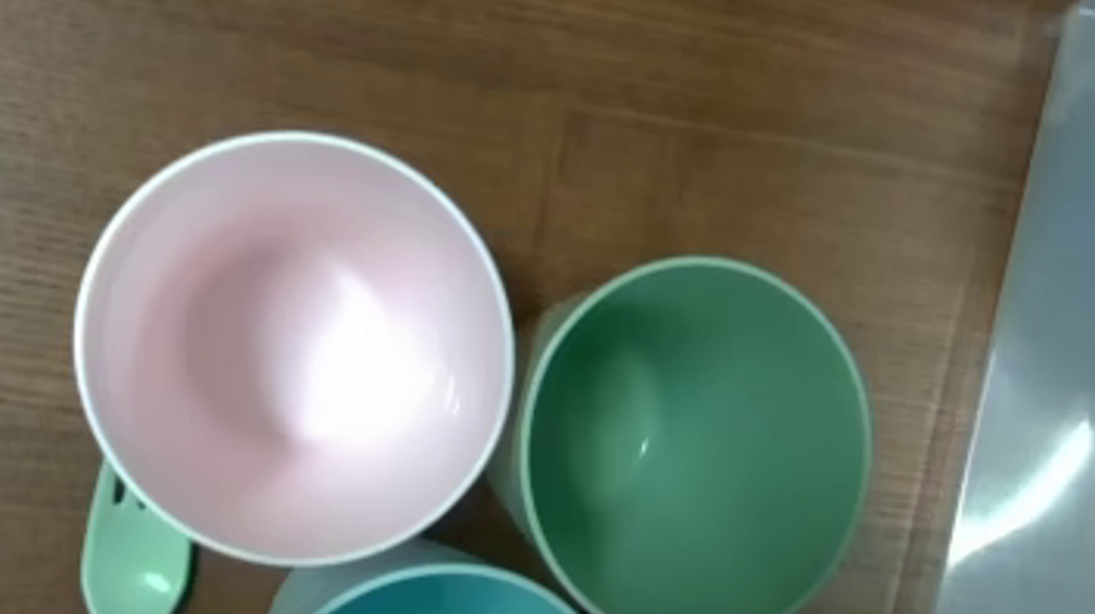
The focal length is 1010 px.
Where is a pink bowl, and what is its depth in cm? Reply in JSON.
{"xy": [293, 317], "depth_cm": 25.5}
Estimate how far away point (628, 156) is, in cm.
27.6
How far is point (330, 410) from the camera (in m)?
0.258
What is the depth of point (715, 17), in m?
0.280
